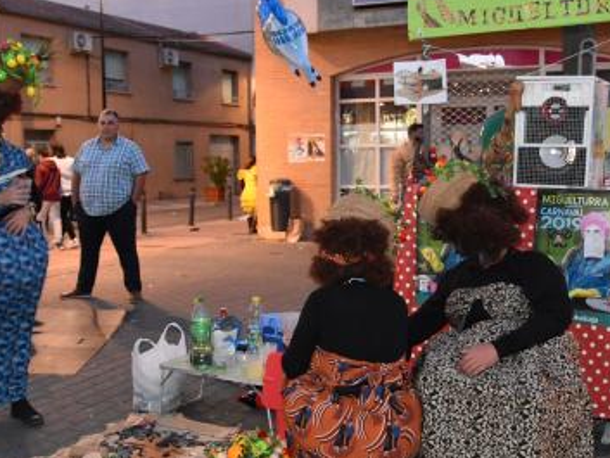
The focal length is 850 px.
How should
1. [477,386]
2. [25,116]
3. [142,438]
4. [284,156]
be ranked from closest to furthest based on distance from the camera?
[477,386] < [142,438] < [284,156] < [25,116]

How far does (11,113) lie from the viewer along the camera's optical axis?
492 cm

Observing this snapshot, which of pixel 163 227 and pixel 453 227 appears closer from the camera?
pixel 453 227

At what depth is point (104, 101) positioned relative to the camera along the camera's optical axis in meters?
27.8

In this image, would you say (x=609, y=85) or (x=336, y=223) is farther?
(x=609, y=85)

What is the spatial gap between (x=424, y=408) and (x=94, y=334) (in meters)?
4.59

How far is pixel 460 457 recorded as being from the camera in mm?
3667

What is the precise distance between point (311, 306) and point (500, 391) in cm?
86

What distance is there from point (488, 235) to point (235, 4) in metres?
32.0

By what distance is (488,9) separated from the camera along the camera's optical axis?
17.0ft

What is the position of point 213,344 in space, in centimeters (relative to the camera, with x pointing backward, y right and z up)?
(-515, -56, -70)

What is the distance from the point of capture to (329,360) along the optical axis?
12.2 ft

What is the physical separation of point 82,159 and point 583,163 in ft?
18.4

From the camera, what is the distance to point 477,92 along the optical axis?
13.8 meters

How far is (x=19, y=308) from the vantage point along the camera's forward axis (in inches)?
193

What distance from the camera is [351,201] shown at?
12.7 ft

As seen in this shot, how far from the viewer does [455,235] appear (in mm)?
3815

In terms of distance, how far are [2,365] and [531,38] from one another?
10226 millimetres

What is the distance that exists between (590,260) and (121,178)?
5264mm

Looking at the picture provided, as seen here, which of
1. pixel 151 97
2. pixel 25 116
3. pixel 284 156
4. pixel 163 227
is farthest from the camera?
pixel 151 97

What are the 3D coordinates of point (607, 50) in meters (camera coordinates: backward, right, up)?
(-12.40, 4.29, 2.52)

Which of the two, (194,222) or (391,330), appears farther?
(194,222)

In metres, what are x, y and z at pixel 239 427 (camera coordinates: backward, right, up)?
(-5.07, -0.39, -1.19)
